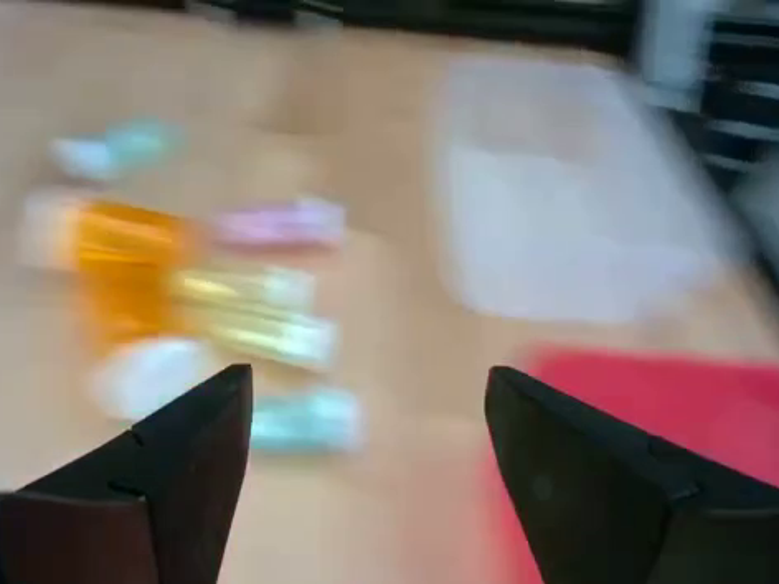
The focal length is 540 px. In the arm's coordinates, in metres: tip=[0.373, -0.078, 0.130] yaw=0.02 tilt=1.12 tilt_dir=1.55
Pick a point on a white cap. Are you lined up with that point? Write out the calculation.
White cap: pixel (157, 368)
Where the gripper would land if lowered straight down: below the picture
Offset right in the picture ≈ -0.071 m
Offset up in the picture ≈ 0.072 m
Picture right, in the arm's axes = (cos(yaw), sin(yaw)) = (cos(0.02), sin(0.02)) = (1.000, 0.020)
Picture up, in the arm's axes = (-sin(yaw), cos(yaw)) = (-0.020, 1.000)
Move = offset right × picture right + offset up × picture up = -0.071 × (1.000, 0.020) + 0.072 × (-0.020, 1.000) = (-0.072, 0.071) m
Target = tip + move = (0.373, -0.078) + (-0.072, 0.071) = (0.301, -0.007) m
Length of the move = √((-0.072)² + 0.071²) = 0.101 m
Lined up (within 0.02 m)? 0.101 ≥ 0.02, so no
